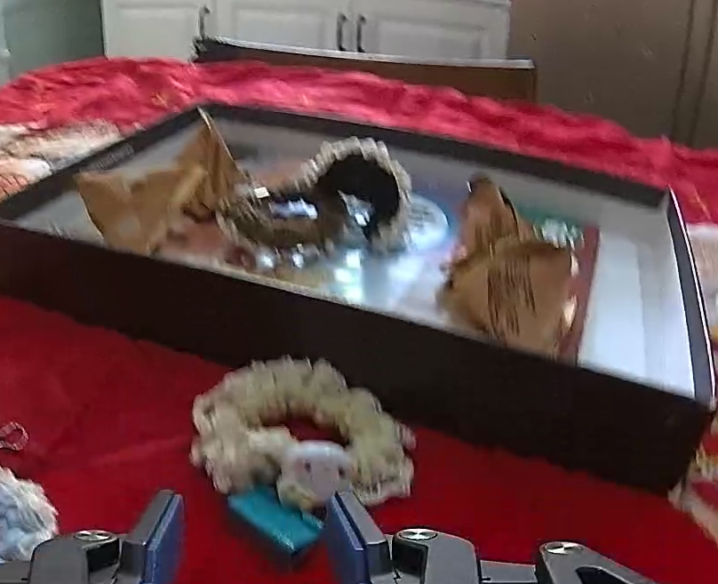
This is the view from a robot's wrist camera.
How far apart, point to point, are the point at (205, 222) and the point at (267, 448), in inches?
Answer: About 7.2 inches
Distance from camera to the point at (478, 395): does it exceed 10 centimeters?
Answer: Yep
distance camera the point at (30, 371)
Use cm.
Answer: About 23.9 centimeters
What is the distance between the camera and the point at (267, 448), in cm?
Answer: About 19.1 centimeters
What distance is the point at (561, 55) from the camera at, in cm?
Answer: About 131.5 centimeters
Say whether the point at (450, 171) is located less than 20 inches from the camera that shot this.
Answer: Yep
